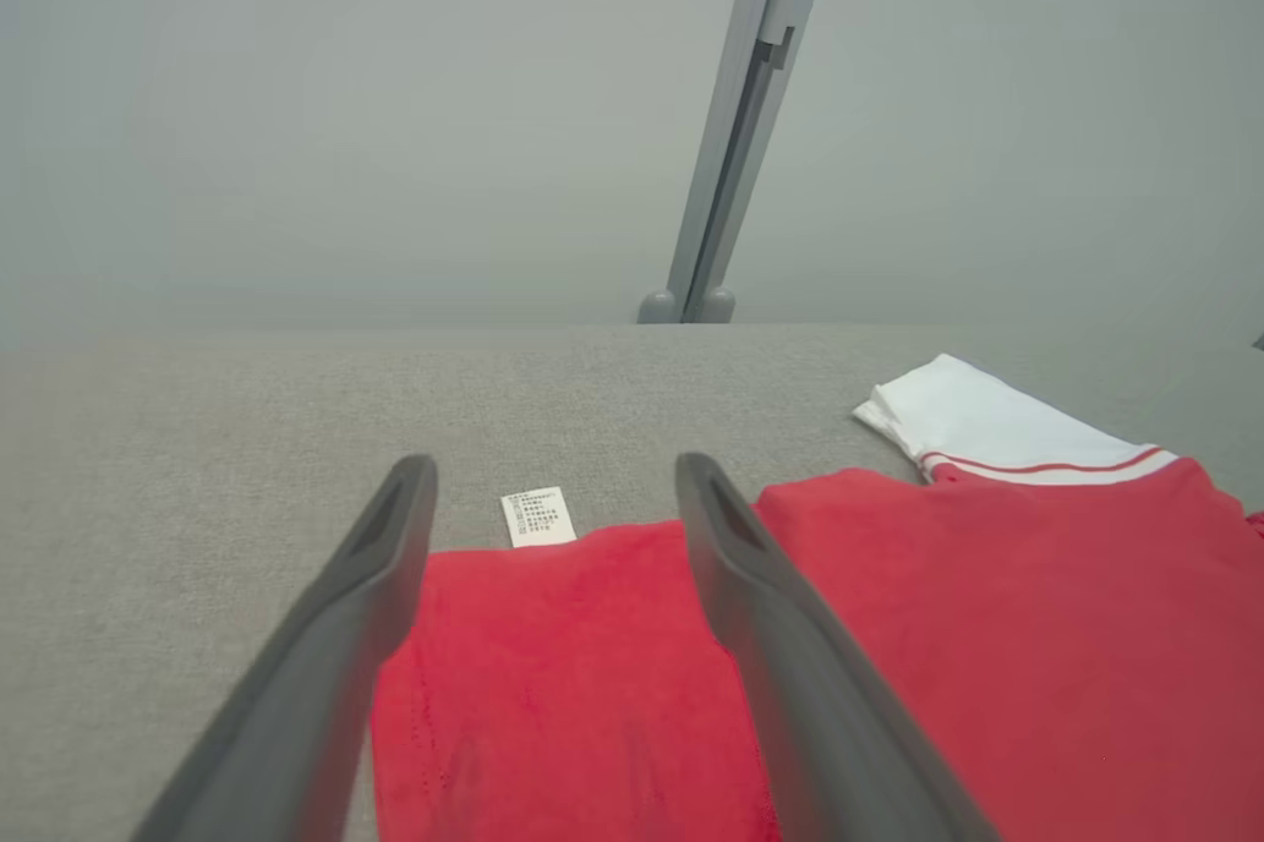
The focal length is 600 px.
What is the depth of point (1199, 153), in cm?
65.8
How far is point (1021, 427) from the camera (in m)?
0.32
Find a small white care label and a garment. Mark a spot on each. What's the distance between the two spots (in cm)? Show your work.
Small white care label: at (537, 507), depth ≈ 24.6 cm
Garment: at (1098, 623), depth ≈ 22.3 cm
Difference across the image ≈ 22.1 cm
Depth difference = 24.6 - 22.3 = 2.3 cm
Distance = √(difference across the image² + depth difference²) = √(22.1² + 2.3²) = 22.2 cm
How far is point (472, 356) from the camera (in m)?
0.34
